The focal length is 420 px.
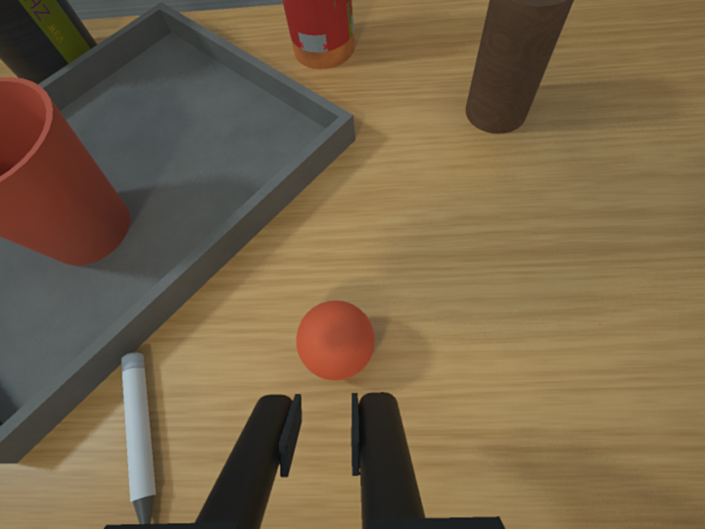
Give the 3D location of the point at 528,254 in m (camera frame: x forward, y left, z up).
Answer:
(0.245, -0.104, 0.006)

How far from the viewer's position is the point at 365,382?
220 mm

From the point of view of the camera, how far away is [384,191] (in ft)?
0.892

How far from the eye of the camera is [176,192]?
28.0 cm

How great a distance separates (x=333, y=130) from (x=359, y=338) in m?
0.141

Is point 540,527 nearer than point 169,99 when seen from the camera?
Yes

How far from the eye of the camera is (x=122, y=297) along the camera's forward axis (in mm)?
249

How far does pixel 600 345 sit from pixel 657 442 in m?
0.049

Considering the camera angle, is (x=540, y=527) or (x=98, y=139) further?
(x=98, y=139)

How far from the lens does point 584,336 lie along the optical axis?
0.222 m

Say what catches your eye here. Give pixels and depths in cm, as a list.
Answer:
- pen (138, 436): 20.7 cm
- cylinder (512, 61): 23.5 cm
- cup (53, 182): 20.2 cm
- tray (175, 185): 28.3 cm
- ball (335, 340): 19.1 cm

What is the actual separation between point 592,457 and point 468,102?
22.4 centimetres

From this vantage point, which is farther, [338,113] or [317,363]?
[338,113]

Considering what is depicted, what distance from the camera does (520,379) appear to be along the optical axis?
0.706 ft

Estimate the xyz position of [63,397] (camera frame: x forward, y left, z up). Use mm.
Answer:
(214, 148, -68)

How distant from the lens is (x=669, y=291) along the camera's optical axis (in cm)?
23.0

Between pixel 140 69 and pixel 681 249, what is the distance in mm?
403

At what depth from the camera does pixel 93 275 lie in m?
0.257
